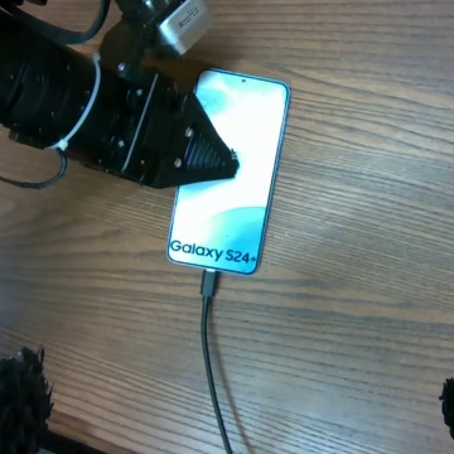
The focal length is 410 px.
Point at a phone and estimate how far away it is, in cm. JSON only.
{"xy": [220, 215], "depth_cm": 34.0}
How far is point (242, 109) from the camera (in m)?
0.336
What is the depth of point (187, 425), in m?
0.355
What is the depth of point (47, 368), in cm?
38.4
